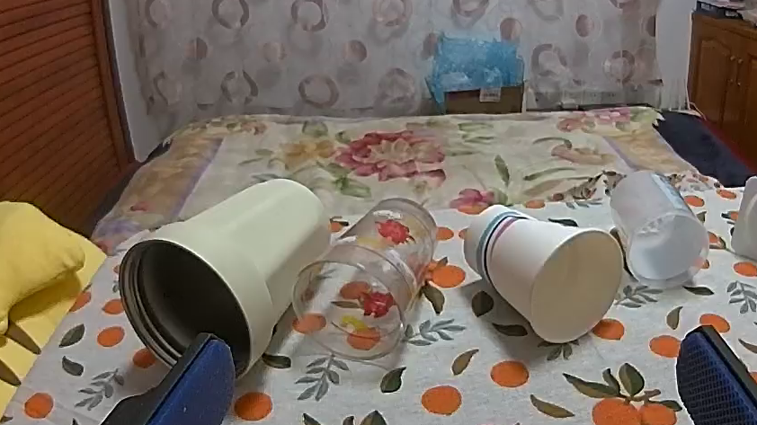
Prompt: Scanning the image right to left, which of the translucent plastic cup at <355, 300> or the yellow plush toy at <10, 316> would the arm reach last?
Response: The yellow plush toy

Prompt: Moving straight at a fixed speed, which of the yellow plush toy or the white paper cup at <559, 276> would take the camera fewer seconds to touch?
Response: The white paper cup

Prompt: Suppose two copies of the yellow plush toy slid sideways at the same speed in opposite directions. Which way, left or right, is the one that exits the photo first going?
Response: Left

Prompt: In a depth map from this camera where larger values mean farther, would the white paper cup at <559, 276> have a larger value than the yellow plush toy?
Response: No

